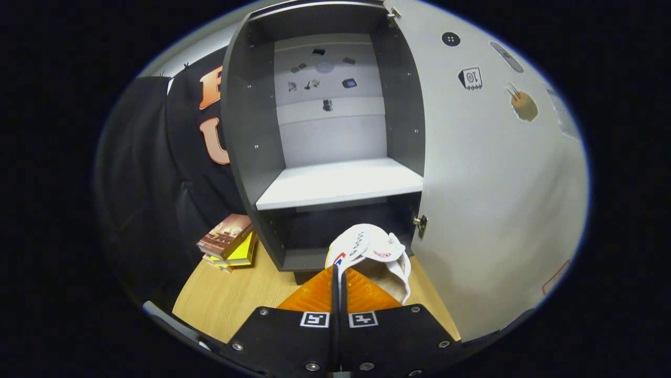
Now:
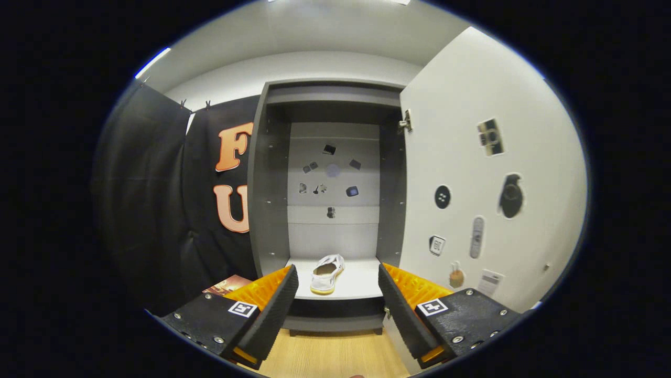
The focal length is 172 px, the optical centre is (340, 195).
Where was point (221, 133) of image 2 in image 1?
[202, 78]
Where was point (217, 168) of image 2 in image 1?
[200, 106]
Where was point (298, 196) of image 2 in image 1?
[288, 94]
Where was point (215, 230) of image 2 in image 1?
[208, 171]
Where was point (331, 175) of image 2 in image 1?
[323, 71]
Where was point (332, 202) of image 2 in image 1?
[327, 95]
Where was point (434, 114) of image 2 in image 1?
out of view
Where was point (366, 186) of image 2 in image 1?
[364, 78]
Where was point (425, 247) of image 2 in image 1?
[458, 87]
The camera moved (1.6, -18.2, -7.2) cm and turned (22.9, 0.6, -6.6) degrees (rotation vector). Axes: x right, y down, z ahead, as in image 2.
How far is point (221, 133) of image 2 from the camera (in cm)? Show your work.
Same point in image 1: (202, 78)
Lens distortion: too large to triangulate
Depth by eye ≈ 78.9 cm
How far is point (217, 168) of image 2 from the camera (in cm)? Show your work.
Same point in image 1: (200, 106)
Lens distortion: too large to triangulate
Depth by eye ≈ 79.4 cm
